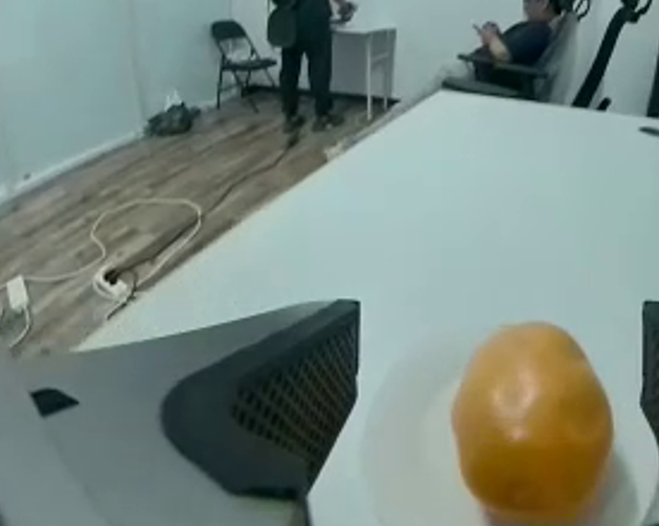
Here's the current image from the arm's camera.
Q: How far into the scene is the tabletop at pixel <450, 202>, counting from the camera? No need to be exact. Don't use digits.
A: thirty-nine centimetres
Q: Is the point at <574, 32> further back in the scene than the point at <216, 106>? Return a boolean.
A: false
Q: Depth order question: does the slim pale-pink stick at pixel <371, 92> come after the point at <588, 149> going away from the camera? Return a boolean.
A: no slim pale-pink stick in this image
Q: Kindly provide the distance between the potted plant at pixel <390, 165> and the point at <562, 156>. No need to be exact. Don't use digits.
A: not in this picture
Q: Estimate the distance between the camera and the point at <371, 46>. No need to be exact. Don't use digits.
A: two hundred forty-nine centimetres
